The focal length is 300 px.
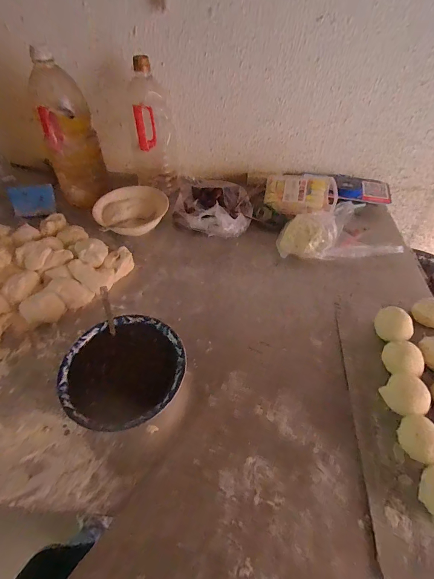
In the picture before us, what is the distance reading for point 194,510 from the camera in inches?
14.36

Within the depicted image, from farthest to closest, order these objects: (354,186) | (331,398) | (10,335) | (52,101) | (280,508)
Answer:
(354,186) > (52,101) > (10,335) > (331,398) > (280,508)

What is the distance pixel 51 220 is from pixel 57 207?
0.087 metres

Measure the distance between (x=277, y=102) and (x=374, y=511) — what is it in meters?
0.811

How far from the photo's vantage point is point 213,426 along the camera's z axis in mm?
428

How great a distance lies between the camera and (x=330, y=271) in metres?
0.642

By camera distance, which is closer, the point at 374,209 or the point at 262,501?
the point at 262,501

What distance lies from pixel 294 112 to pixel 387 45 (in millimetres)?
215

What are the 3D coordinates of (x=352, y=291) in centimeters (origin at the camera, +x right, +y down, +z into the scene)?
(27.4, 0.4, 60.7)

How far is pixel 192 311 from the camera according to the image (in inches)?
21.87

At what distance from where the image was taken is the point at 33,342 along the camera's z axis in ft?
1.683

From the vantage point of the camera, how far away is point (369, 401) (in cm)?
45.4

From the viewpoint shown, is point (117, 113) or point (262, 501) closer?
point (262, 501)

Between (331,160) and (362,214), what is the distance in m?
0.176

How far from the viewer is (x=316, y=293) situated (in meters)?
0.604

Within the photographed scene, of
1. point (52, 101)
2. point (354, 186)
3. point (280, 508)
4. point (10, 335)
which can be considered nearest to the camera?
point (280, 508)

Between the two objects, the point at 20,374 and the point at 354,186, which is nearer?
the point at 20,374

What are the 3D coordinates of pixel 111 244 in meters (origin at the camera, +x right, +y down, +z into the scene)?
(-0.248, -0.106, 0.709)

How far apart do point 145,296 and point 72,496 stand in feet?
1.066

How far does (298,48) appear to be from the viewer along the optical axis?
64.9 centimetres

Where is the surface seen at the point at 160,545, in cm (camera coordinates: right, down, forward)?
(-6.5, 29.2, 34.4)

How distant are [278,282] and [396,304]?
0.764 ft

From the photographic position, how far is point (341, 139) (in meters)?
0.777
